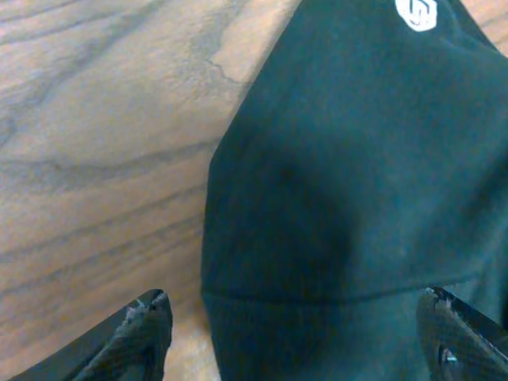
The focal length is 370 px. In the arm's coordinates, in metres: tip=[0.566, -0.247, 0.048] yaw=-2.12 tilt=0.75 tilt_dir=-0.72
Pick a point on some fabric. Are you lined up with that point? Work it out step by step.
Fabric: pixel (415, 172)
Going straight down, the gripper lands at: (274, 300)
Offset right in the image: about 0.057 m
Offset up in the image: about 0.051 m
Image right, in the arm's axes = (cos(yaw), sin(yaw)) = (cos(-2.12), sin(-2.12)) = (-0.522, -0.853)
Image up, in the arm's axes = (-sin(yaw), cos(yaw)) = (0.853, -0.522)
Move = offset right * image right + offset up * image up = 0.057 * (-0.522, -0.853) + 0.051 * (0.853, -0.522) = (0.014, -0.075) m
Target = tip + move = (0.566, -0.247) + (0.014, -0.075) = (0.580, -0.322) m
Length of the move = sqrt(0.014^2 + (-0.075)^2) = 0.076 m
Lined up (within 0.02 m)? 0.076 >= 0.02, so no
